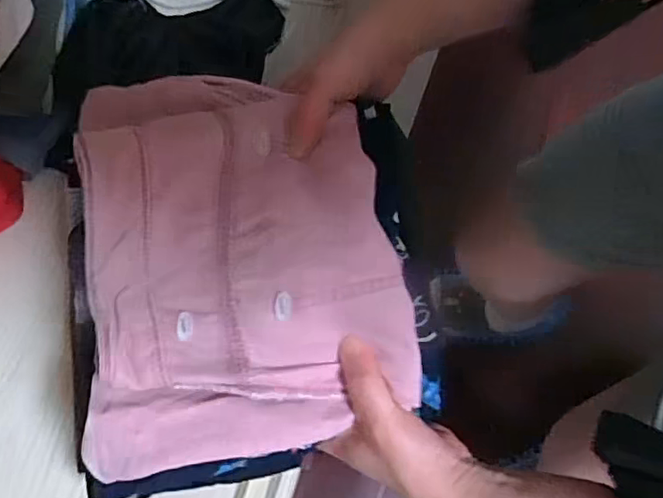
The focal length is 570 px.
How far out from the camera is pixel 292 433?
13.74 inches

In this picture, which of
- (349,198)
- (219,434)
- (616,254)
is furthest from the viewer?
(616,254)

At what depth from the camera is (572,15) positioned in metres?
0.38

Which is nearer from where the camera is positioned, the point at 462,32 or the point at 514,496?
the point at 514,496

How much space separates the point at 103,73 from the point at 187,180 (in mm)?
210

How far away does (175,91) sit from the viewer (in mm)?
406

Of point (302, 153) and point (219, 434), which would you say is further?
point (302, 153)

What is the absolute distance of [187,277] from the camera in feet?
1.21

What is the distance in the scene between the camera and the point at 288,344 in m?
0.36

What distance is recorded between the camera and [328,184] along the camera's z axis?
15.52 inches

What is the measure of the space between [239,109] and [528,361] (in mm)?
846

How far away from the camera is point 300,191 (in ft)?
1.28

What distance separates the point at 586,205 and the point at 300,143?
329 mm

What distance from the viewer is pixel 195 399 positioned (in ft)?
1.14

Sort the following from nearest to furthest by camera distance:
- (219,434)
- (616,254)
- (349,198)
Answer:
(219,434)
(349,198)
(616,254)

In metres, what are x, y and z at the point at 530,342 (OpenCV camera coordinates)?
(0.364, 0.171, 1.061)

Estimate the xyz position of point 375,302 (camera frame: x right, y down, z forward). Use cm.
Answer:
(2.7, 3.3, 35.5)

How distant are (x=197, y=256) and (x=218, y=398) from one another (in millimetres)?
92

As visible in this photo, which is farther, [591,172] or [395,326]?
[591,172]

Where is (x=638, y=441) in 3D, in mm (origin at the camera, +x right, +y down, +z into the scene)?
(183, 115, 347)

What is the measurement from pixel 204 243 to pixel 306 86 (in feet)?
0.46

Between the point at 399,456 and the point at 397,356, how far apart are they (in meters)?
0.06

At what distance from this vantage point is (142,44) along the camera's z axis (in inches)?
20.51
